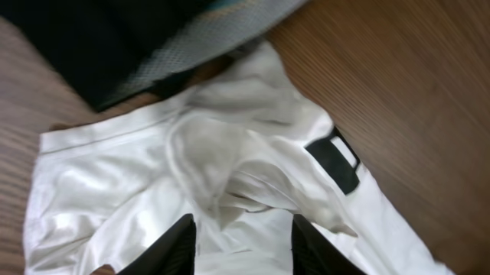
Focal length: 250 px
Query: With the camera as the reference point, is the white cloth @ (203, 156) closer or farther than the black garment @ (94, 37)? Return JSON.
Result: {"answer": "farther"}
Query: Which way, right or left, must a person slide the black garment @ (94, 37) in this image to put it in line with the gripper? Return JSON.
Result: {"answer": "right"}
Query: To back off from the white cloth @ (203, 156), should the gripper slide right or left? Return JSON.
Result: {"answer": "right"}
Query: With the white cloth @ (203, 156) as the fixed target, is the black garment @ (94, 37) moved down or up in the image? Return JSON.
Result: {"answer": "down"}
